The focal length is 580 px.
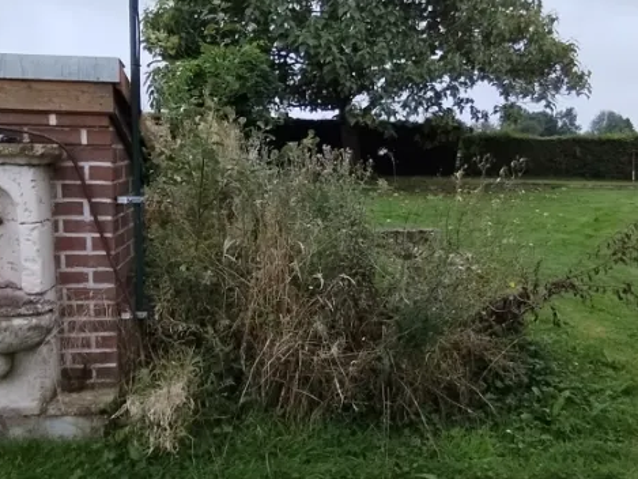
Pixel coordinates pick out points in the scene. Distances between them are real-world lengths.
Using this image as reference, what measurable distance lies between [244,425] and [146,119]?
1.61 metres

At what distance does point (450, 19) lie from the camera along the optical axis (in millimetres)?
11473

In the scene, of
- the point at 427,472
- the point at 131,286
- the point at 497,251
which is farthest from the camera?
the point at 497,251

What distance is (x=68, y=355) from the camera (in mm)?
2163

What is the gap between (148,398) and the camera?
2.01m

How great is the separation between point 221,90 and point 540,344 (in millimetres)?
4908

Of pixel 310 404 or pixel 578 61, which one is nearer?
pixel 310 404

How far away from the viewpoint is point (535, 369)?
258 centimetres

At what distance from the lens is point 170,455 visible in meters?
1.98

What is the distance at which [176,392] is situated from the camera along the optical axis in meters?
2.02

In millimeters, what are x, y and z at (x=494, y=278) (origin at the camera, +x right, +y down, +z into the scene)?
(826, 182, 2702)

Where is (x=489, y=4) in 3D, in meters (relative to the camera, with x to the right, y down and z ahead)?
(3.21, -4.42, 10.93)

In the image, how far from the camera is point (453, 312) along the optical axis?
88.8 inches

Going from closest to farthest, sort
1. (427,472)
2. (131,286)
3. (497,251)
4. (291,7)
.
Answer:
(427,472)
(131,286)
(497,251)
(291,7)

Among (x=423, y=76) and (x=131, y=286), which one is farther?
(x=423, y=76)

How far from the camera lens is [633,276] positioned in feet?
15.4

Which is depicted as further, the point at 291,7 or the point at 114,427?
the point at 291,7

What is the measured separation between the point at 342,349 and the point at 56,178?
1.18 m

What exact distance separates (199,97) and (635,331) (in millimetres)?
4035

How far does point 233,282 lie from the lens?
2.25 m

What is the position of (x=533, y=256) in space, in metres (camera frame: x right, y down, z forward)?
(1.77, 0.14, 4.73)

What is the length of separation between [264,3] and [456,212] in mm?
7878

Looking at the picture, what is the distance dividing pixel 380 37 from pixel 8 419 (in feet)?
31.1
